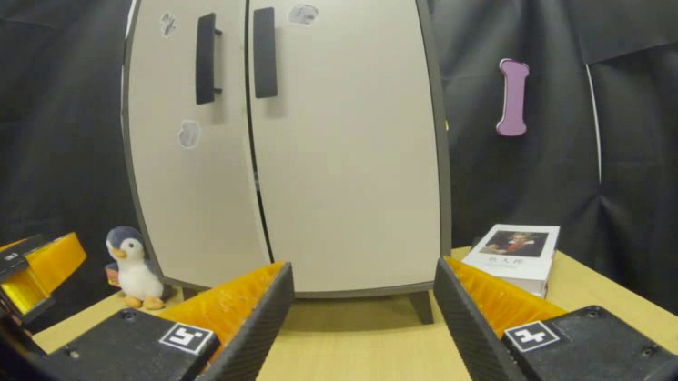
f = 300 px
In this image, the depth of the cabinet at (319,108) is roughly 0.369 m.
The wooden table at (356,372) has a depth from the camera of 0.392 m.
The camera is separated from pixel (379,84) by 0.356 m.
From the camera's viewpoint, the closer of pixel (368,45) and pixel (574,177) is pixel (368,45).
The estimated depth of pixel (215,153) from the camera is 0.396 m.
